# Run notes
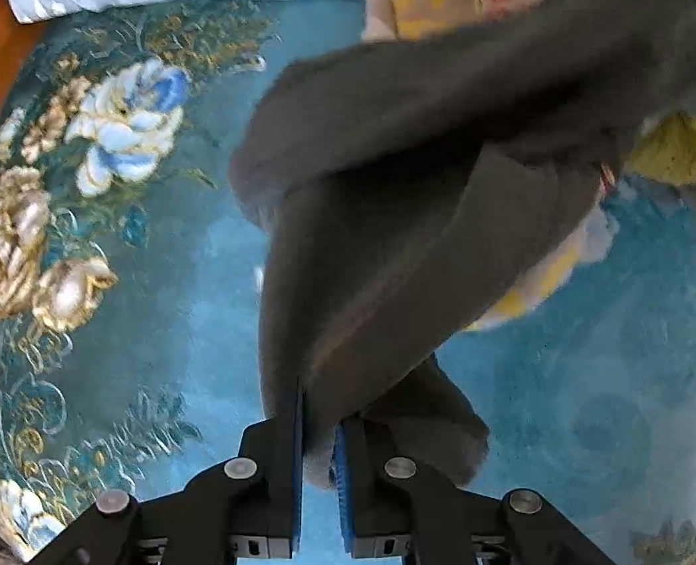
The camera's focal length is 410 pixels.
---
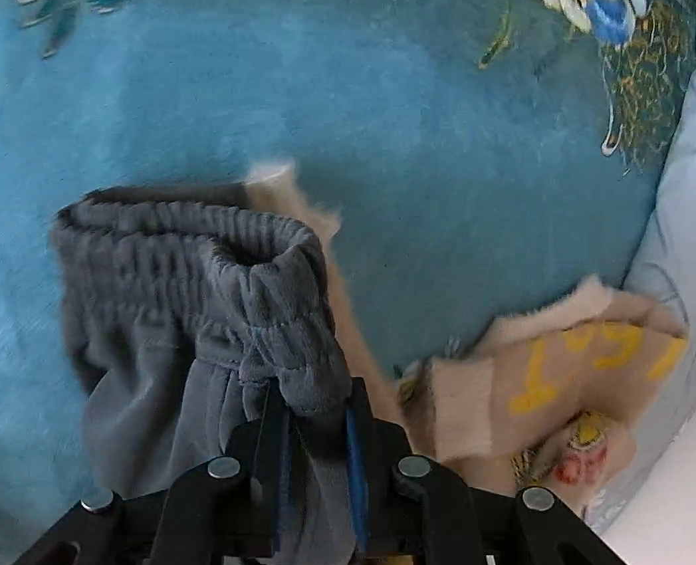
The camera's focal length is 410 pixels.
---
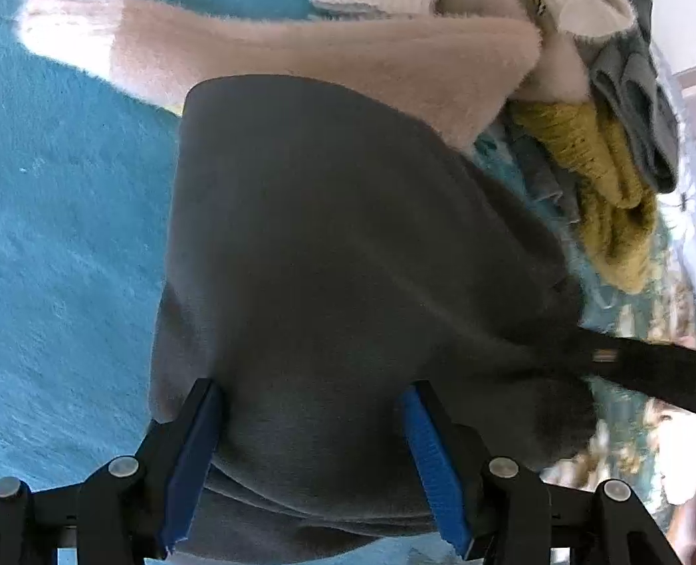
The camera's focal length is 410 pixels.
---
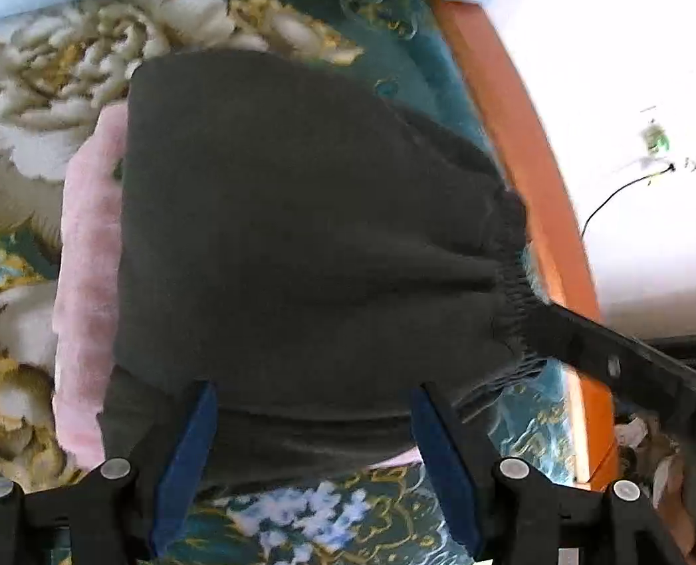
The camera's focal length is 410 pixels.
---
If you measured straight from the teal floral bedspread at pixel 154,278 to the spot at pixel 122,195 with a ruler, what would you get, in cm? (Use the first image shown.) 11.6 cm
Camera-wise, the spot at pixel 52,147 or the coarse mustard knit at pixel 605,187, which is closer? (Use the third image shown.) the spot at pixel 52,147
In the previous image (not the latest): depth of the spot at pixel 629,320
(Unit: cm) 44.0 cm
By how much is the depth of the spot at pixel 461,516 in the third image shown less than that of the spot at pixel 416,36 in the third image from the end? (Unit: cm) 13.1 cm
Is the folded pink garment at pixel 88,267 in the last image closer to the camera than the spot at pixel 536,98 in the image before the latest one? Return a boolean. true
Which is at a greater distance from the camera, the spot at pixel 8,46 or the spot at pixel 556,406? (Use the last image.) the spot at pixel 556,406
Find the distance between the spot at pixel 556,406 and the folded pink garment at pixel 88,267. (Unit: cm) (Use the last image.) 48.1 cm
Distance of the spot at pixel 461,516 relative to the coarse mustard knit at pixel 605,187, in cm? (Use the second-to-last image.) 39.6 cm
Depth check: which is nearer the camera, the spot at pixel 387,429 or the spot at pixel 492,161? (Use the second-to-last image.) the spot at pixel 387,429
